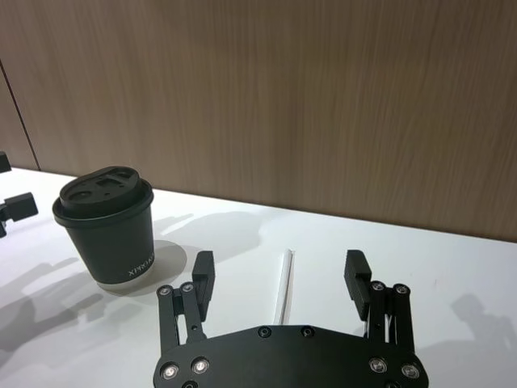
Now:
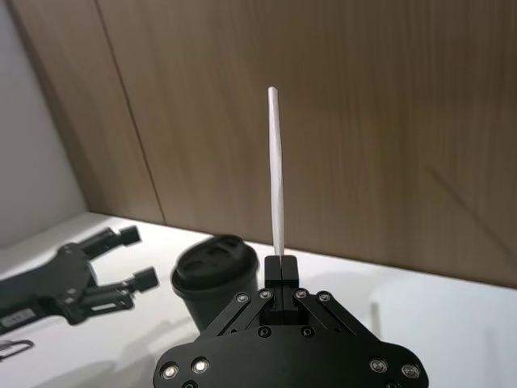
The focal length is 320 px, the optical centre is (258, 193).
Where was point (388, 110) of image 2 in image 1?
[283, 57]
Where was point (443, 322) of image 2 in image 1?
[315, 248]
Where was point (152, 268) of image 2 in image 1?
[30, 194]
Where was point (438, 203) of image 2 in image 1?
[318, 148]
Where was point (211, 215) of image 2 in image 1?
[97, 157]
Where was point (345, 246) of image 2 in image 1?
[237, 189]
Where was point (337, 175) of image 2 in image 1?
[233, 118]
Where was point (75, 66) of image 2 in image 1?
out of view
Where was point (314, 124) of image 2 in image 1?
[214, 64]
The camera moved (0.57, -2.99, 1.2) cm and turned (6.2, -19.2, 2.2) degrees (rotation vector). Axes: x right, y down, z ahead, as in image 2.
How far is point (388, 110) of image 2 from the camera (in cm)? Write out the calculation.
Match in image 1: (283, 57)
Lens distortion: small
Without the rotation = (283, 57) rotated by (-6.2, 19.2, -2.2) degrees = (390, 84)
Parallax in y = 84 - 110 = -26 px
Pixels from centre = 84 - 193 = -109 px
Depth = (focal length × move down - pixels from centre × move ahead) / parallax = (320 × (-2.99) - (-109) × 1.2) / (-26) = (-956.8 - (-130.8)) / (-26) = -826 / (-26) = 31.8 cm
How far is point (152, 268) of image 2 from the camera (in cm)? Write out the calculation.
Match in image 1: (30, 194)
Lens distortion: small
Without the rotation = (30, 194) rotated by (-6.2, 19.2, -2.2) degrees = (164, 232)
Parallax in y = 232 - 268 = -36 px
Pixels from centre = 232 - 193 = 39 px
Depth = (focal length × move down - pixels from centre × move ahead) / parallax = (320 × (-2.99) - 39 × 1.2) / (-36) = (-956.8 - 46.8) / (-36) = -1003.6 / (-36) = 27.9 cm
